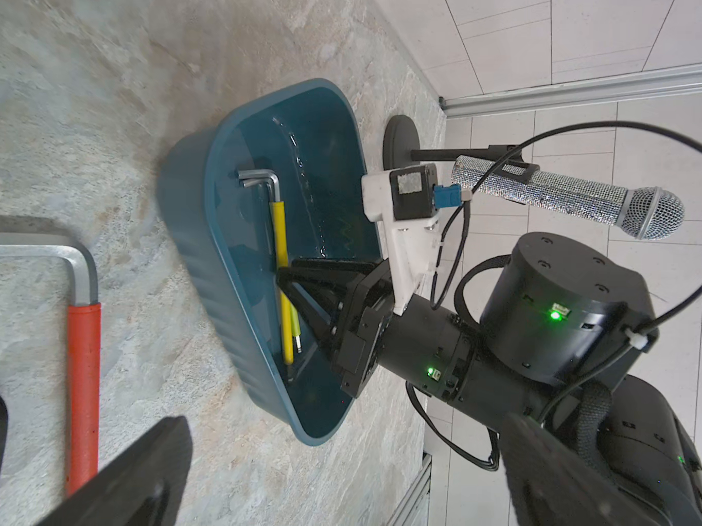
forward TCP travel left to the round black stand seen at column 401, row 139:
432 mm.
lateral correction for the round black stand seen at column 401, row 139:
Right 75 mm.
